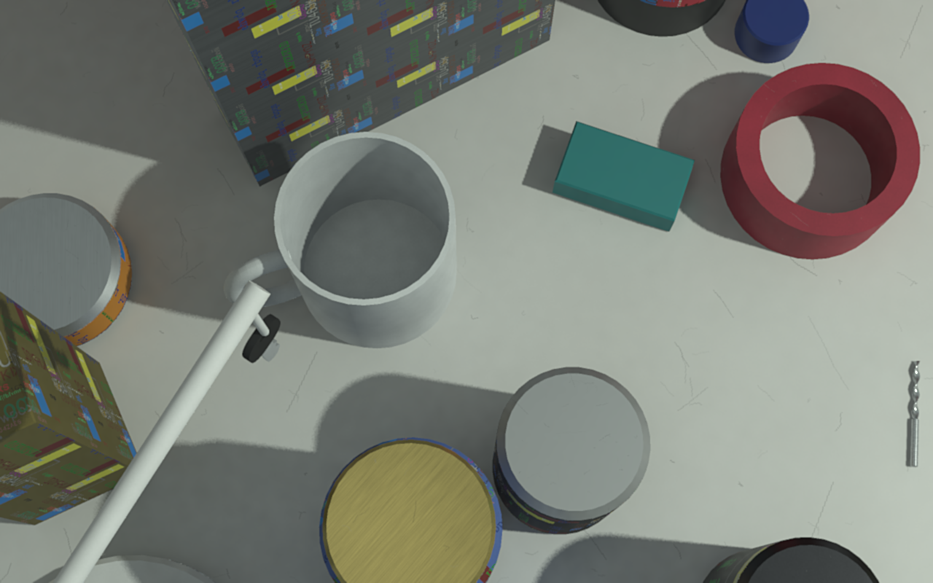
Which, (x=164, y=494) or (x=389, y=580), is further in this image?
(x=164, y=494)

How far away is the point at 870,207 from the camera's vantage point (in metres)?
0.727

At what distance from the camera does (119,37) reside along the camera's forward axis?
31.64 inches

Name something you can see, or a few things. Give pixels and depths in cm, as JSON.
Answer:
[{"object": "cylinder", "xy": [770, 28], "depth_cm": 77.5}]

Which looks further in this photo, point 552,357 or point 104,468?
point 552,357

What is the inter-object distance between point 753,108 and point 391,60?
204mm

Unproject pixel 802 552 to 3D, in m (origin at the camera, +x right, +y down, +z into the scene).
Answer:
(0.157, 0.122, 0.621)

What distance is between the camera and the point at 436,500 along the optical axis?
60.2 centimetres

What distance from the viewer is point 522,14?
0.747 m

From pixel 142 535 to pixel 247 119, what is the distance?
237mm

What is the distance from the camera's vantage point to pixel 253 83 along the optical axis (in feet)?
2.144

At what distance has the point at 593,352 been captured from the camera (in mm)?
757

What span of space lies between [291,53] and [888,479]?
1.310ft

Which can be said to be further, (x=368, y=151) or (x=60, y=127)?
(x=60, y=127)

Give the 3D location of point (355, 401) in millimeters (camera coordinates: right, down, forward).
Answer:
(-63, 62, 750)

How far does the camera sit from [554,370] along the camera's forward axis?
25.40 inches

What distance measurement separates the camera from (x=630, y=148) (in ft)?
2.502

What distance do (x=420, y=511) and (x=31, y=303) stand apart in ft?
0.878
